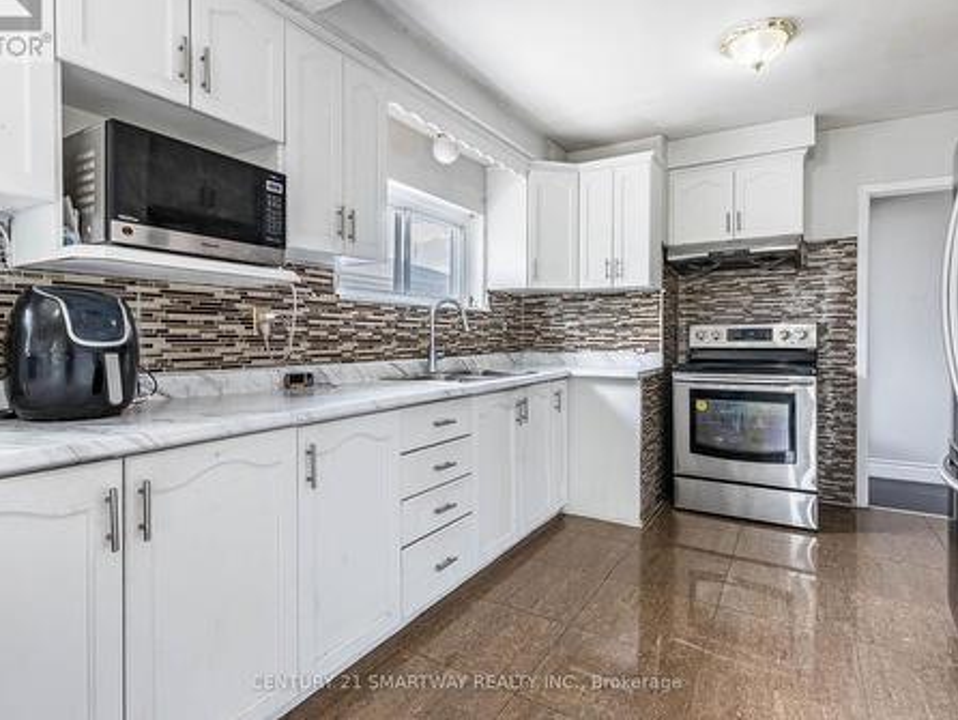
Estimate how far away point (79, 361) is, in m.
1.231
